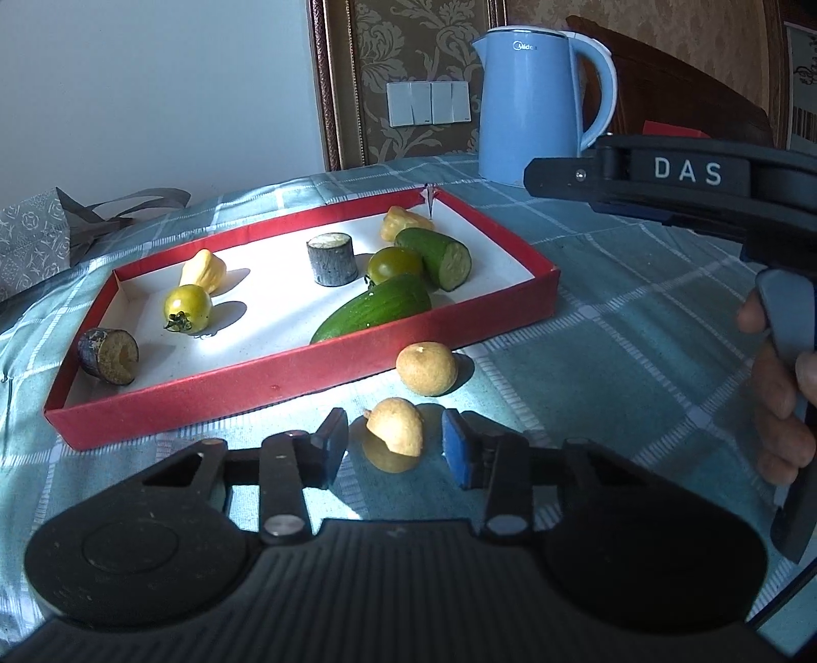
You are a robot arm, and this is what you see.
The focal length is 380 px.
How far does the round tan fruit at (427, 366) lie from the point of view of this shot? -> 17.6cm.
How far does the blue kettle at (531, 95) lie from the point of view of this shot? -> 41.0cm.
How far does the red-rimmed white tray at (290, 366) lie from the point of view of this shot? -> 17.4cm.
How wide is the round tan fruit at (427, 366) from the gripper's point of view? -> 2.9cm.
